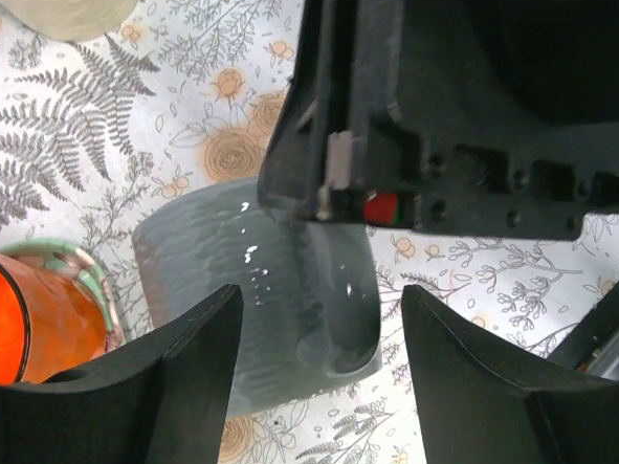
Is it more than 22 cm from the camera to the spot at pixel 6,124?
Yes

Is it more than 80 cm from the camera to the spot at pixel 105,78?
No

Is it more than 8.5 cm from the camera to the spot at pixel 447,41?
No

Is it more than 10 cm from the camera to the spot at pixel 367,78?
No

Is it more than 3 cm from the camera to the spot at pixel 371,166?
Yes

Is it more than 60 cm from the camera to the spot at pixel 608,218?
No

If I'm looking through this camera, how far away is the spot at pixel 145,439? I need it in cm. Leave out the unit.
7.1

